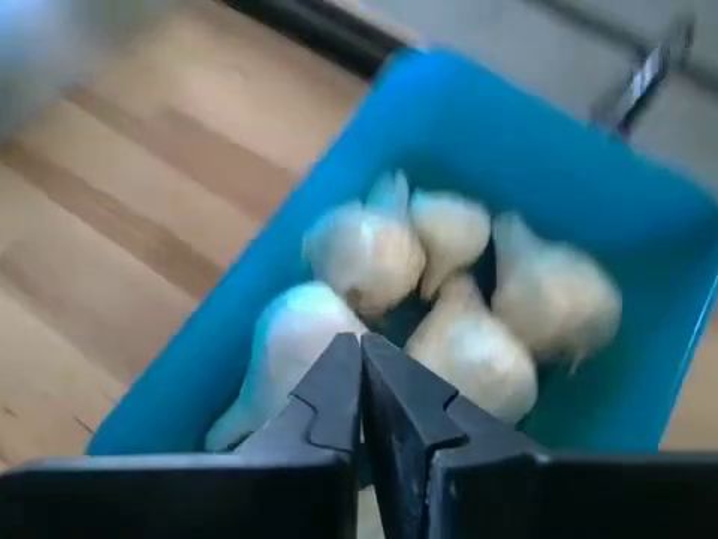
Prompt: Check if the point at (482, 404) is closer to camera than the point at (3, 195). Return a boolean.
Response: True

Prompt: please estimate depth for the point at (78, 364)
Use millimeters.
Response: 186 mm

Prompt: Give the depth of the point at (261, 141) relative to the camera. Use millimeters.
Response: 233 mm

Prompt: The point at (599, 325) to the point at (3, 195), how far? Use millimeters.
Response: 250 mm

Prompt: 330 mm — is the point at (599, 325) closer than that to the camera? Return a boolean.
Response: True

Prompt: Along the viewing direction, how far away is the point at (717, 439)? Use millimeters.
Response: 211 mm

